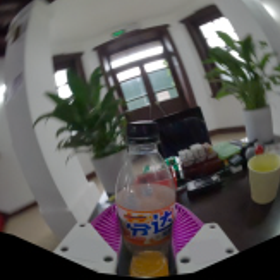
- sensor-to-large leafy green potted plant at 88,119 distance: 528 millimeters
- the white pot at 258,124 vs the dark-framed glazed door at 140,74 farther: the dark-framed glazed door
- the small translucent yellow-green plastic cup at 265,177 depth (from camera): 213 millimeters
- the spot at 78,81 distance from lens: 501 millimeters
